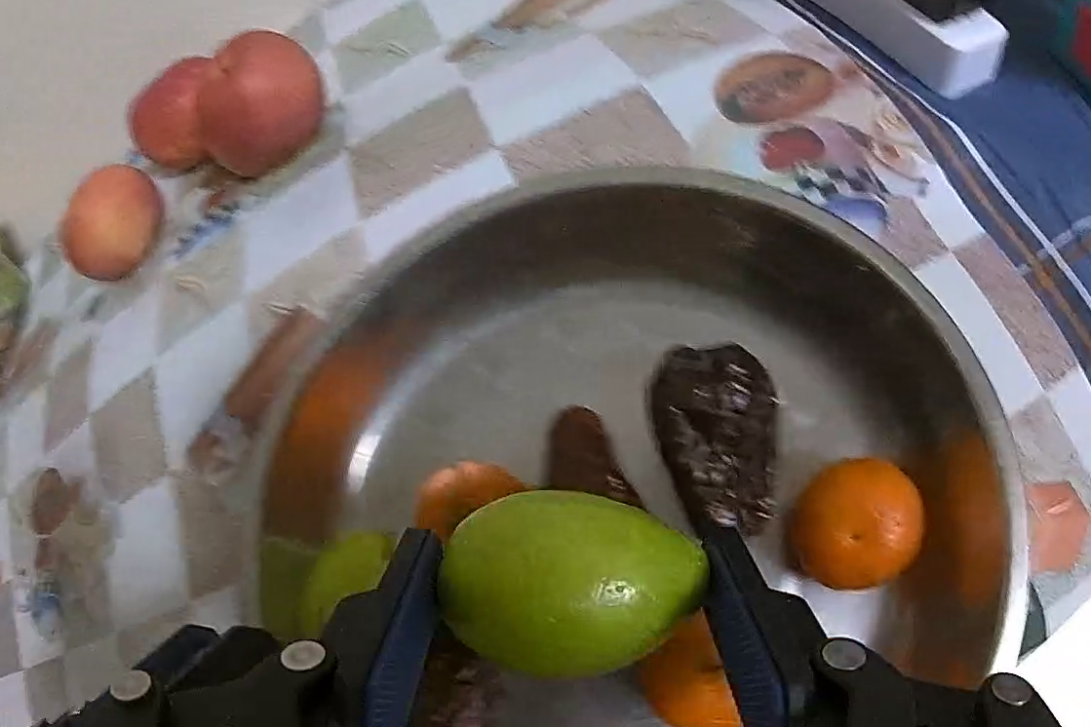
the green fruit near <549, 582>, width
[inches] A rough figure will do. Tell me briefly.
Answer: Approximately 2 inches.
Find the depth of the green fruit near <549, 582>. [inches] A rough figure will do. Tell me briefly.
Answer: 4 inches or so.
Estimate the true distance between the green fruit near <549, 582> and the metal bowl near <549, 296>. [inches] A rough figure will do. Answer in a sentence.
Answer: I get 5 inches.
What is the depth value of the metal bowl near <549, 296>? [inches] A rough figure will do. Answer in a sentence.
Answer: It's about 8 inches away.
